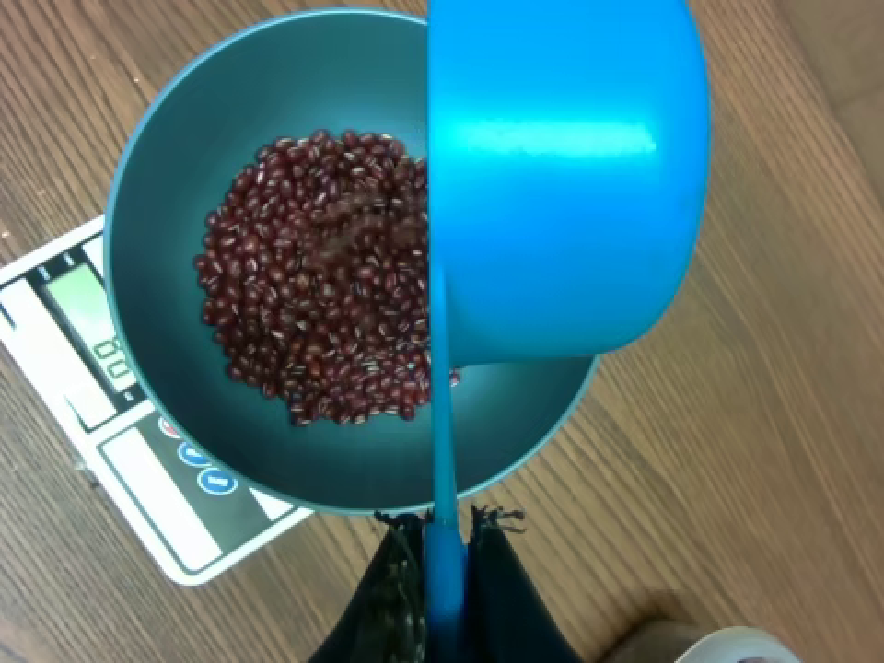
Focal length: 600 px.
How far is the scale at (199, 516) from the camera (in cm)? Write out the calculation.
True span ≈ 15.3 cm
Edge pixels: (29, 252), (244, 556)
Span in the image = √((244 − 29)² + (556 − 252)²) = 372 px
Depth = focal length × true span ÷ span in the image = 600 × 15.3 ÷ 372 = 24.7 cm
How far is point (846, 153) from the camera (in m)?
0.404
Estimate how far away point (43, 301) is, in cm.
23.9
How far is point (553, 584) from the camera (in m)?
0.316
